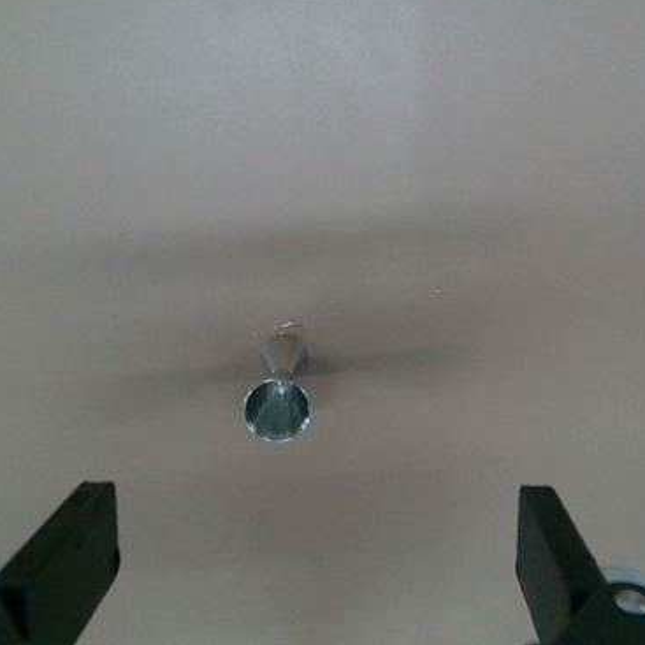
Query: How far into the scene is the metal jigger, counting from the camera? Tell me briefly.
Result: I'd estimate 49.0 cm.
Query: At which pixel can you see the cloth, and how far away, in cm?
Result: The camera can't see the cloth from here.
